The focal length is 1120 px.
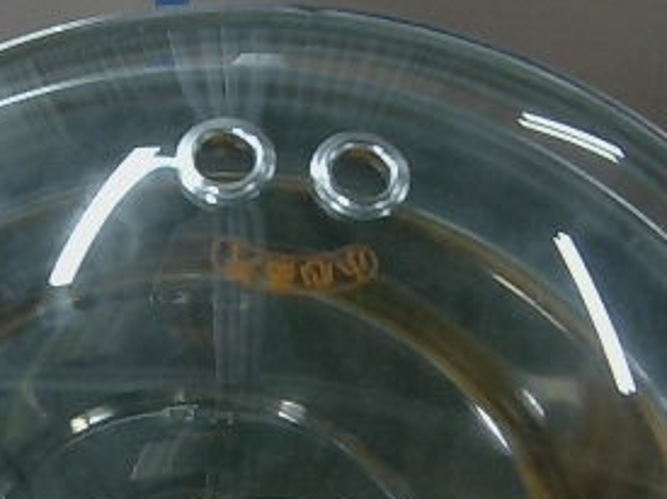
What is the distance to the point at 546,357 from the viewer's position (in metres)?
0.233

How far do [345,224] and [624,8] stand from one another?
0.184m

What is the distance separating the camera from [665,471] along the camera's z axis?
0.746 ft

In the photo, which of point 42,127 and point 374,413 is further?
point 374,413

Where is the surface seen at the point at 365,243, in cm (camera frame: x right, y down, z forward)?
(0.6, -0.1, 22.7)

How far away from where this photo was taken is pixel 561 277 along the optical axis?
0.224 m

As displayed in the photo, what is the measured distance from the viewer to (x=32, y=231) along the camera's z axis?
0.710 feet

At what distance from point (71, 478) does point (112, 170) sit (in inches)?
2.55

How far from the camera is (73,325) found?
0.224 metres

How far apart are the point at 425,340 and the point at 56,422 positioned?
0.079 m

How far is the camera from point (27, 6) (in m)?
0.340

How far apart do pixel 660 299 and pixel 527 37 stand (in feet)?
0.535

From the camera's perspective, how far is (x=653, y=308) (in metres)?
0.220

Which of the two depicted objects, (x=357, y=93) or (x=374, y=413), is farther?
(x=374, y=413)

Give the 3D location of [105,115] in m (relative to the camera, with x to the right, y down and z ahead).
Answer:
(-0.043, -0.026, 0.212)

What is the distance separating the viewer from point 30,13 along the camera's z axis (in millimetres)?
339

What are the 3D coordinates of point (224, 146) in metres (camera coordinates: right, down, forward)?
(-0.021, -0.020, 0.216)

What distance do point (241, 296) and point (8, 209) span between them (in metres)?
0.050

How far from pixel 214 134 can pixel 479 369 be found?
0.075 metres

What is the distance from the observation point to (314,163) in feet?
0.719
